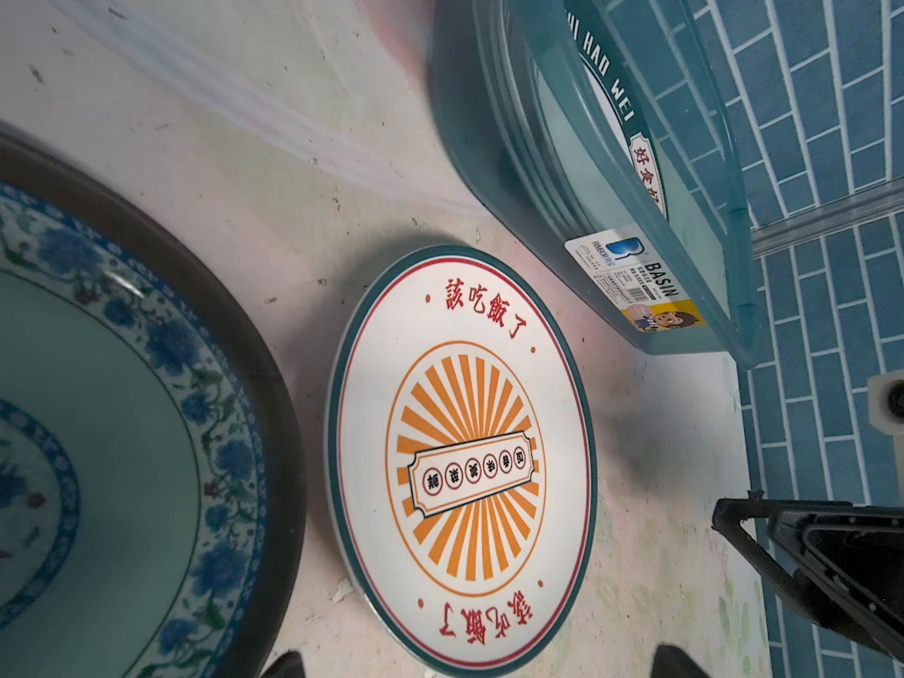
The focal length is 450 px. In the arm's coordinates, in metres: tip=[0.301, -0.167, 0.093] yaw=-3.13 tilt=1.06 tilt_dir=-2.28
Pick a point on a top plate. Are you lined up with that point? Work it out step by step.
Top plate: at (461, 462)
Spot straight below the gripper: (291, 610)
Error right in the picture ≈ 0.075 m
Error up in the picture ≈ 0.051 m
Picture right, in the arm's axes = (cos(yaw), sin(yaw)) = (cos(-3.13), sin(-3.13)) = (-1.000, -0.012)
Picture up, in the arm's axes = (-sin(yaw), cos(yaw)) = (0.012, -1.000)
Move = error right × picture right + error up × picture up = 0.075 × (-1.000, -0.012) + 0.051 × (0.012, -1.000) = (-0.074, -0.052) m
Target = tip + move = (0.301, -0.167) + (-0.074, -0.052) = (0.227, -0.219) m
Distance to move = √((-0.074)² + (-0.052)²) = 0.090 m
Lined up (within 0.02 m)? 0.090 ≥ 0.02, so no
